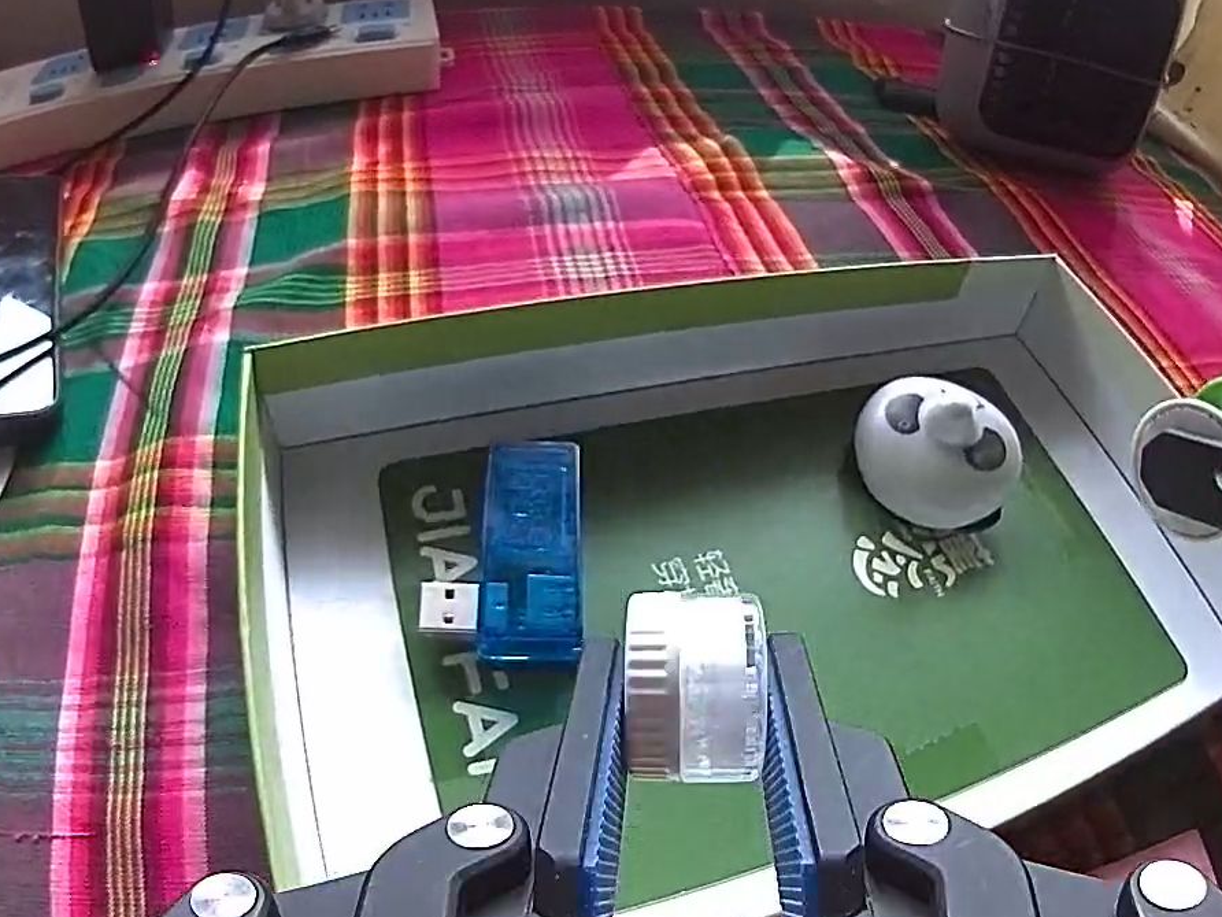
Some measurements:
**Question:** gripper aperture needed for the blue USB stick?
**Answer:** about 21 millimetres

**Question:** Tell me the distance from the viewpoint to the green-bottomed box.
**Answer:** about 223 millimetres

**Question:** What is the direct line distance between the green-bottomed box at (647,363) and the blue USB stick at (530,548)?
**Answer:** about 69 millimetres

